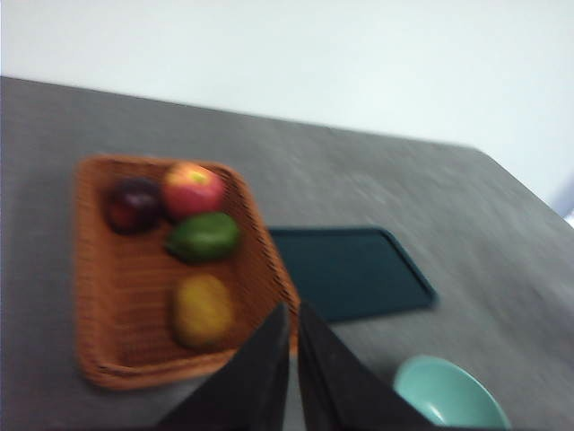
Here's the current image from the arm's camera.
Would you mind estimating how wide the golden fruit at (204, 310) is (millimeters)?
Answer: 57
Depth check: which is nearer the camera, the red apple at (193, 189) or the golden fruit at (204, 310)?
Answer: golden fruit
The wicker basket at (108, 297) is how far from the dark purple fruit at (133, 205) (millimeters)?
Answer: 102
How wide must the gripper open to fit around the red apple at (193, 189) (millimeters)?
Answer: 72
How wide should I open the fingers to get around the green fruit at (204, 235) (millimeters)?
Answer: 53
